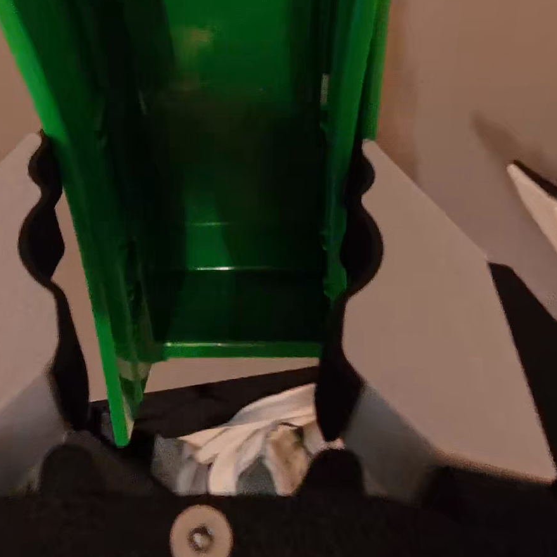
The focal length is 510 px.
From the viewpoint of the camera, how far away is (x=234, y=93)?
0.19m

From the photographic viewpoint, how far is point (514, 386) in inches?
3.07

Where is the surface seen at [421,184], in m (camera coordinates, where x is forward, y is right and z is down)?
(0.346, 0.090, -0.067)

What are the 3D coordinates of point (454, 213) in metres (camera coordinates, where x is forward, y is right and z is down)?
(0.368, 0.117, -0.051)

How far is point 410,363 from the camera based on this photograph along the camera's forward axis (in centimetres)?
7.9

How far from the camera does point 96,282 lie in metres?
0.16

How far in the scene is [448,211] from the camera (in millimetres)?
366

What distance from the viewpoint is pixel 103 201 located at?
0.15 metres

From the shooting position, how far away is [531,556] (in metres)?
0.06

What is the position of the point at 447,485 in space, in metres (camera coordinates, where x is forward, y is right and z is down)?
(0.069, 0.019, 0.023)

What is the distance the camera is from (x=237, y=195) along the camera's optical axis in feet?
0.73

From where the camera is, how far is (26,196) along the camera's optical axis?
9.7 cm
